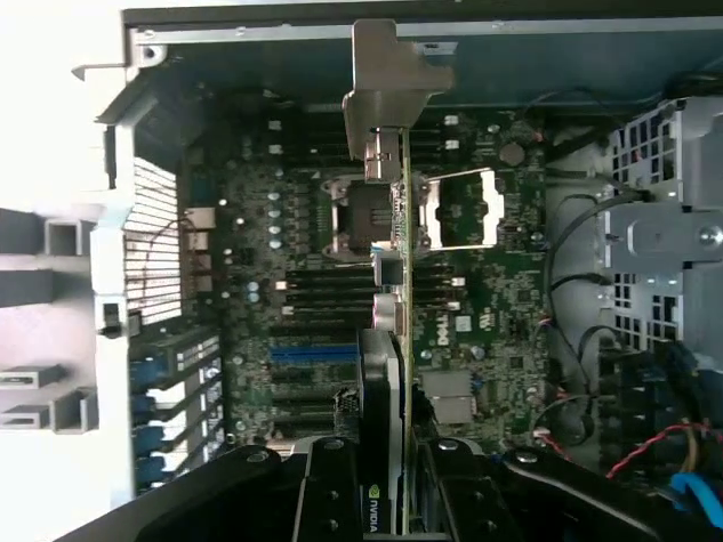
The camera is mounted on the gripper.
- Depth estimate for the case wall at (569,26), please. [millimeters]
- 245 millimeters
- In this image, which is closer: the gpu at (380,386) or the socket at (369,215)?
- the gpu
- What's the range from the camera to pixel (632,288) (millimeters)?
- 373 millimeters
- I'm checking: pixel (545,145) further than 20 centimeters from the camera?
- yep
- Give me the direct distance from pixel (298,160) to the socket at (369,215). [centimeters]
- 7.7 centimeters
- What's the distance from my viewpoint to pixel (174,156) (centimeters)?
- 33.8 centimeters
